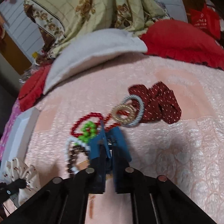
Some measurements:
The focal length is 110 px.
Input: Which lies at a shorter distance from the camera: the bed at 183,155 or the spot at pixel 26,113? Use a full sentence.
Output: Of the bed at 183,155 and the spot at pixel 26,113, the lower depth value goes to the bed at 183,155.
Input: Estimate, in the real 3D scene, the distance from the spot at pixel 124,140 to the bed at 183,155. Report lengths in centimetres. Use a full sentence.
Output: Going straight from the spot at pixel 124,140 to the bed at 183,155 covers 9.3 centimetres.
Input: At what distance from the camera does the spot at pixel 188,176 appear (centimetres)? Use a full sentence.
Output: The range from the camera to the spot at pixel 188,176 is 9.8 centimetres.
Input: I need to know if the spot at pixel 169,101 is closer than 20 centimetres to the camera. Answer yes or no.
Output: Yes
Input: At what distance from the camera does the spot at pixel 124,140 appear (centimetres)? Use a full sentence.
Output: The z-distance from the camera to the spot at pixel 124,140 is 14.4 centimetres.
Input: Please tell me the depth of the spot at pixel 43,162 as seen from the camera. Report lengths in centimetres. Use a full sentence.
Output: The camera is separated from the spot at pixel 43,162 by 19.6 centimetres.
